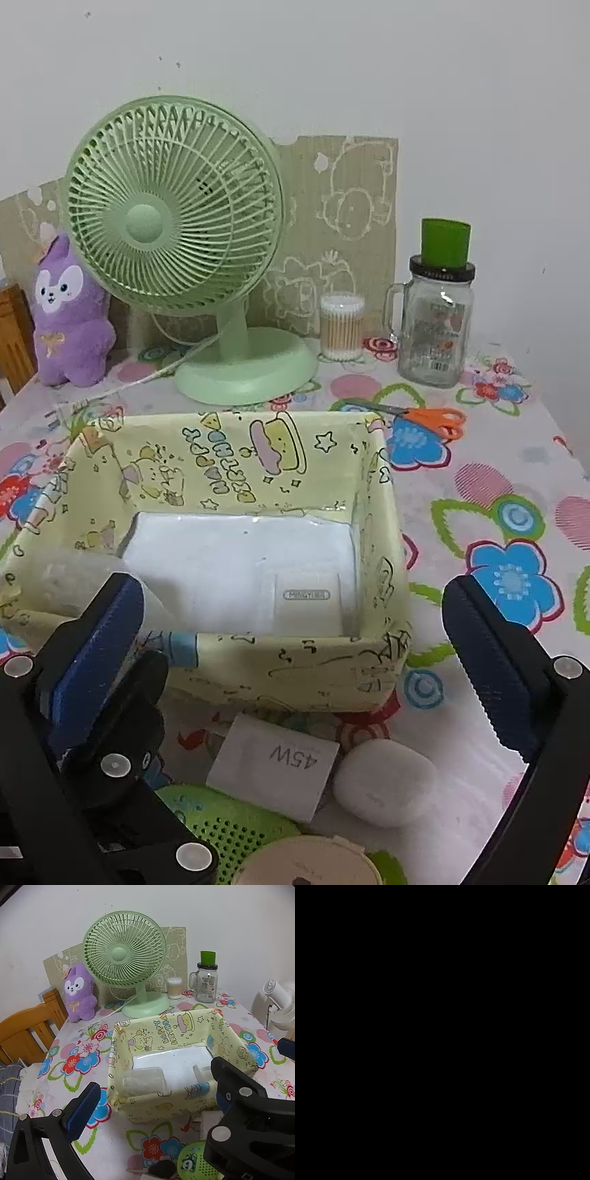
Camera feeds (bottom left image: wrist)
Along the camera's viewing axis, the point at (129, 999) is 20.2 inches out.
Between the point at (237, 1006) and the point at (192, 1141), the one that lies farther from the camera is the point at (237, 1006).
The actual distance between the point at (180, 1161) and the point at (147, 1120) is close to 3.3 inches.
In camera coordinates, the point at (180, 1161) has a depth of 5.1 inches.
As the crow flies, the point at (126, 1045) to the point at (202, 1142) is 8.6 inches.
